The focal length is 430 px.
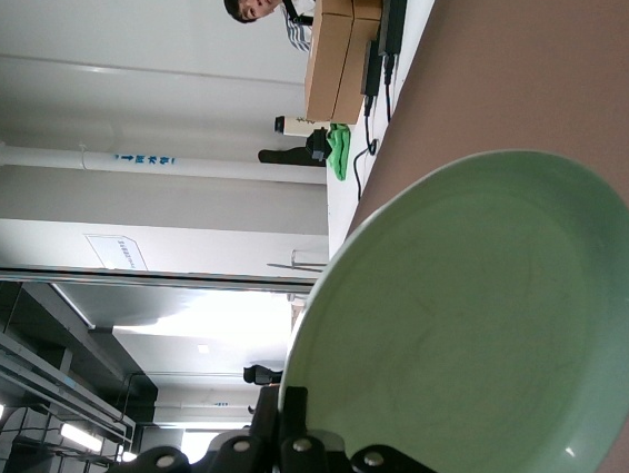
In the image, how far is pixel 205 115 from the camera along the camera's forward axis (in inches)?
115.22

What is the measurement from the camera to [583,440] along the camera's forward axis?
196 mm

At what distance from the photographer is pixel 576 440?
7.77 inches

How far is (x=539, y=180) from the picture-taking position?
166mm

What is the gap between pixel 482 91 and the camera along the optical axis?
1.450 ft

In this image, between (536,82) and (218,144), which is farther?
(218,144)

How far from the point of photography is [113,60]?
2.642 m

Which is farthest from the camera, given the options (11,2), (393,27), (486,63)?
(11,2)

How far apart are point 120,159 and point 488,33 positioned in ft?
9.646

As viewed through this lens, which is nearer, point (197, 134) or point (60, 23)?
point (60, 23)

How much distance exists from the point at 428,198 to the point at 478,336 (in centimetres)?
7.2

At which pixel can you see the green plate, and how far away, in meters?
(485, 334), 0.188 meters

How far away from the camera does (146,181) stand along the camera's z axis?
3.037 m

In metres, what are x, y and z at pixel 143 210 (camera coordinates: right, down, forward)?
(-1.173, -0.175, 2.942)

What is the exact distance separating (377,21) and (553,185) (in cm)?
93.2

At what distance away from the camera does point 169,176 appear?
3.088 metres

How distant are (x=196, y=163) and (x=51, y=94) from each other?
100.0 cm

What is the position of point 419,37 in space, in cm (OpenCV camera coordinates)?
(15.8, -30.0, 65.6)
